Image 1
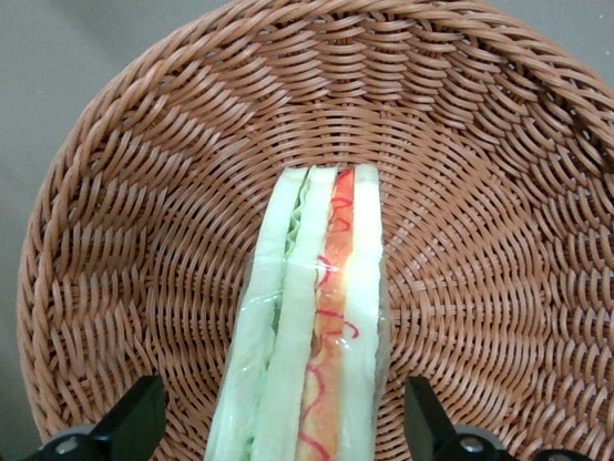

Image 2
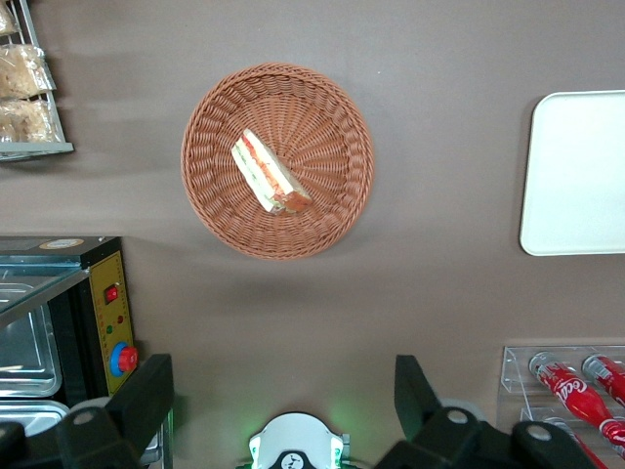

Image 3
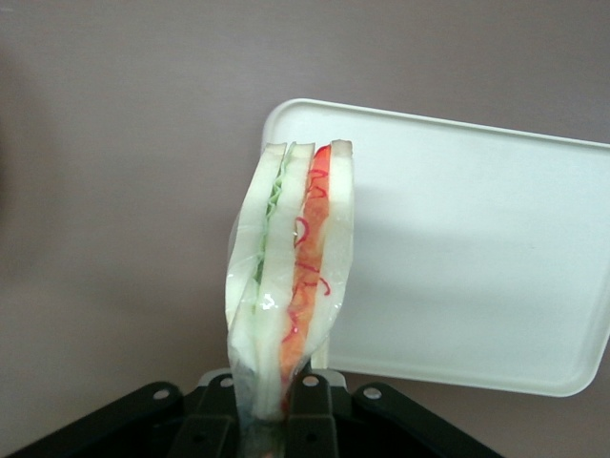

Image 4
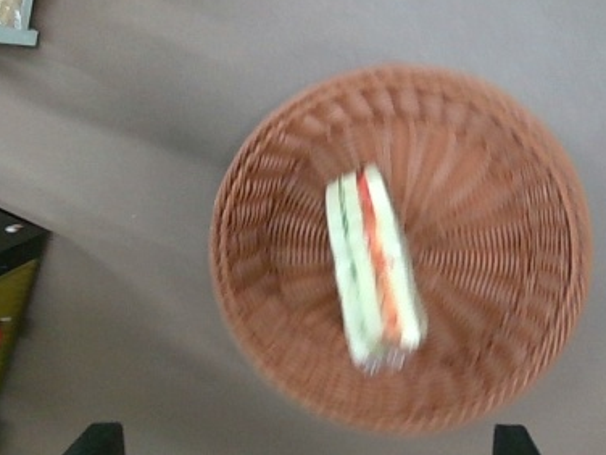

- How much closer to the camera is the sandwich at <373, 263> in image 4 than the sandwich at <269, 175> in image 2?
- 8.4 cm
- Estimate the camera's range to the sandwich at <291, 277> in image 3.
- 14.0 cm
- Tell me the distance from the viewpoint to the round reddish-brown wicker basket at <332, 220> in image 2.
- 61.8 cm
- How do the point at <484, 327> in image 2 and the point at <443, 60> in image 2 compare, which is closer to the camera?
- the point at <443, 60> in image 2
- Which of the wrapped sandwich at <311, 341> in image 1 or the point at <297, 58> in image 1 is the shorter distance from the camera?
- the wrapped sandwich at <311, 341> in image 1
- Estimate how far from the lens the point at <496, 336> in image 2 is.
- 69.8 cm
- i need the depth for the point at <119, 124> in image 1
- 19.2 cm
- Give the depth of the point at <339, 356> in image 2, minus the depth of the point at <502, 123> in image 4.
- 27.0 cm
